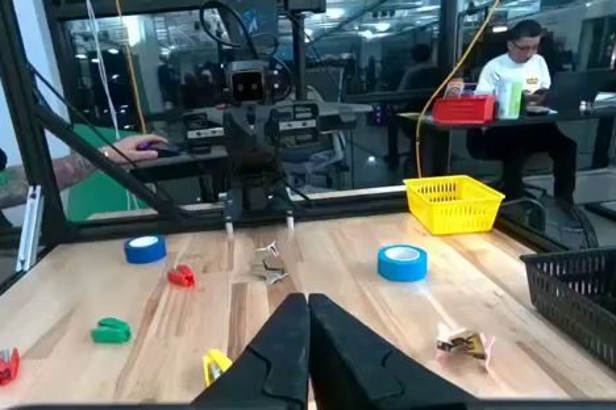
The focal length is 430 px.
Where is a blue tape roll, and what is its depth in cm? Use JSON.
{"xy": [402, 258], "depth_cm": 53.9}
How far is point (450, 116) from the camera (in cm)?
233.4
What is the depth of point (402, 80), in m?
3.42
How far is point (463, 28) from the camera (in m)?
3.26
